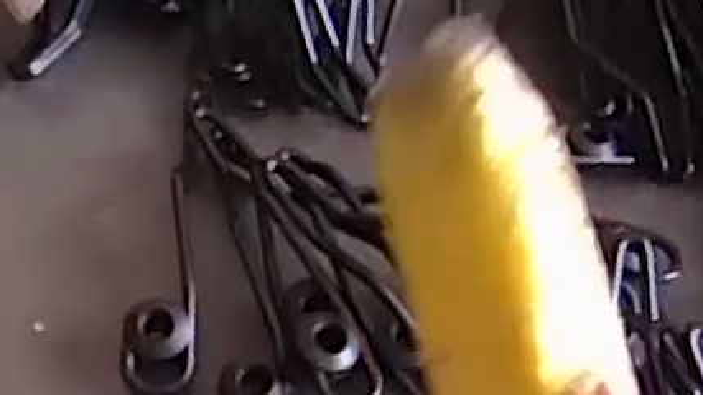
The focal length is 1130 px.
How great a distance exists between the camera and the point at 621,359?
0.976ft

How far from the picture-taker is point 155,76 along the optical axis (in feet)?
2.25

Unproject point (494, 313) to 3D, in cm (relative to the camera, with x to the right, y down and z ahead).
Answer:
(3.7, 3.0, 29.0)

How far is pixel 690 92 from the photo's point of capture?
65.9 cm

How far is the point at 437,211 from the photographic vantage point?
298 mm

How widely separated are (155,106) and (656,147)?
29.3 centimetres

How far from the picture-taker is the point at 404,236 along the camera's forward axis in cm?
30.4

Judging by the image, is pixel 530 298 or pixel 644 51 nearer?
pixel 530 298

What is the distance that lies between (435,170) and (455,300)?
0.04 m

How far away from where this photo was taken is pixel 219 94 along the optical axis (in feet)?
2.17

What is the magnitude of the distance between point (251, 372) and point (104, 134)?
0.633ft

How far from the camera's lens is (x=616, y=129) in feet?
2.21

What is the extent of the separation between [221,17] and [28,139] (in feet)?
0.47

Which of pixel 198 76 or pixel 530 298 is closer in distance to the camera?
pixel 530 298

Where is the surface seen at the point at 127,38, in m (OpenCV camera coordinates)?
(-0.142, -0.101, 0.717)

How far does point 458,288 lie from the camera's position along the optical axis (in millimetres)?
295

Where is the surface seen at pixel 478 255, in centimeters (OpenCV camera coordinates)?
(3.3, 1.5, 29.2)

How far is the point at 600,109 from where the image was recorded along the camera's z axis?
65.8 centimetres

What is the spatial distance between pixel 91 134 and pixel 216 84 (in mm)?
79
